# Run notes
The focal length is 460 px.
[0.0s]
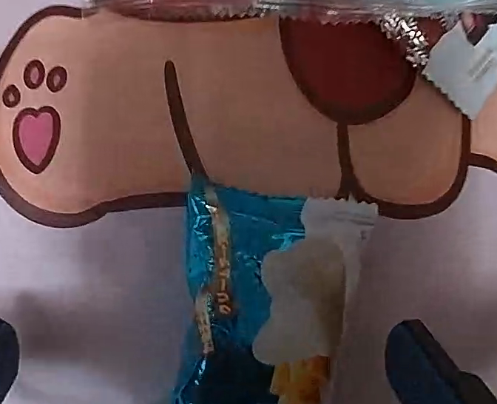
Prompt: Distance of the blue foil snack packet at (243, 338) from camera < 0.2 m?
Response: Yes

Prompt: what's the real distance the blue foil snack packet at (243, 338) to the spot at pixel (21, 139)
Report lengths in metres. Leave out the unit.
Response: 0.080

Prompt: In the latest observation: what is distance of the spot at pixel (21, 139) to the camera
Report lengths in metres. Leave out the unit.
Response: 0.115

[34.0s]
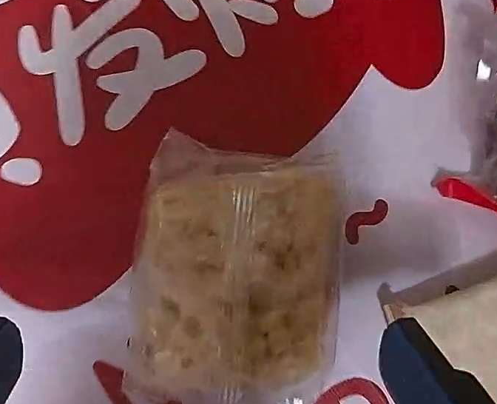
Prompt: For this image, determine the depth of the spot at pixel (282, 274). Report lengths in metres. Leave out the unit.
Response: 0.130

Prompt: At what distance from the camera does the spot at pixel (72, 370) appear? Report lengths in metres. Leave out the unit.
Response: 0.148

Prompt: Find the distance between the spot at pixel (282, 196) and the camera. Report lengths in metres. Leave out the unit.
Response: 0.135

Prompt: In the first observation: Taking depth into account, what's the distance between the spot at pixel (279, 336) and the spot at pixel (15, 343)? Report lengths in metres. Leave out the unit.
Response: 0.066

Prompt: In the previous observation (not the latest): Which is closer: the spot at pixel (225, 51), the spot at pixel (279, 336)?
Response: spot at pixel (279, 336)

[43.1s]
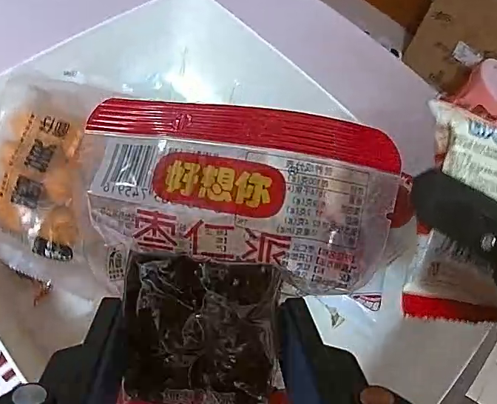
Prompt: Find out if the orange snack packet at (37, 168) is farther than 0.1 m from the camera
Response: Yes

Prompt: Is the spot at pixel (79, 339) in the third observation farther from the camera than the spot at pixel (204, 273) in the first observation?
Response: Yes

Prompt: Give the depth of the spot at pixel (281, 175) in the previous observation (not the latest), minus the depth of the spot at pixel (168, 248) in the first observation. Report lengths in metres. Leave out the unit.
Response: 0.021

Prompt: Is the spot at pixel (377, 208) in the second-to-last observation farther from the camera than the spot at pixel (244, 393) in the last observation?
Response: Yes

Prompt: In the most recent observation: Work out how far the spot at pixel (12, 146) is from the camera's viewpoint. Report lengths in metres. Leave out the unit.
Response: 0.228

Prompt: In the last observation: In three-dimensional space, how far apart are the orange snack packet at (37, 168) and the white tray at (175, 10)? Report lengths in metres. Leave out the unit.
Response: 0.171

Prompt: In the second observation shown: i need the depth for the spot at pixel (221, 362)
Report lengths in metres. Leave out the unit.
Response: 0.126

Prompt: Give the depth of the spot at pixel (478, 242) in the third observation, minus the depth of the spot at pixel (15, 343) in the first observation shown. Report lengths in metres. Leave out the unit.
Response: 0.026

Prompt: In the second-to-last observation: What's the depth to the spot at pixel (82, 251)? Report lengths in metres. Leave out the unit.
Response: 0.158

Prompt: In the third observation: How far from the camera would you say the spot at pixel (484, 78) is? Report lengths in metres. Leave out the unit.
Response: 1.195

